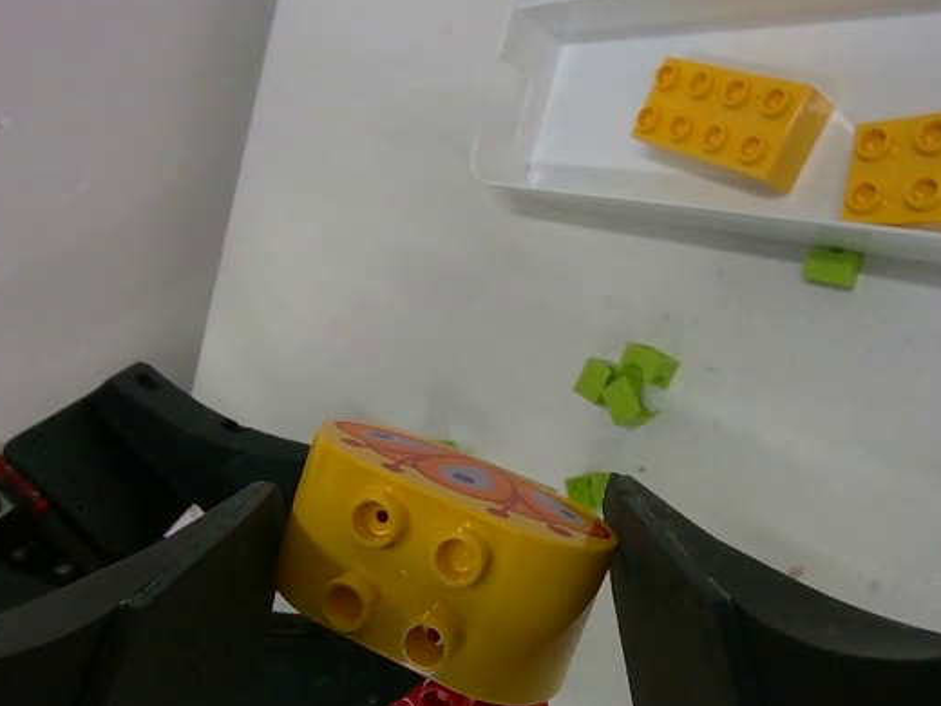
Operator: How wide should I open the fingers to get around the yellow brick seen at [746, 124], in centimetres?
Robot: 3.3 cm.
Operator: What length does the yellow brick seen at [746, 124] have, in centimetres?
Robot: 6.3 cm.
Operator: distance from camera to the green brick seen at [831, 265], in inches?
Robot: 9.2 in.
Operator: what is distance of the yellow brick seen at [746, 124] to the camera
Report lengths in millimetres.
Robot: 242 mm.
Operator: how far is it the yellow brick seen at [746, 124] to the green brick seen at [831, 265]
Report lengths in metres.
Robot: 0.056 m.
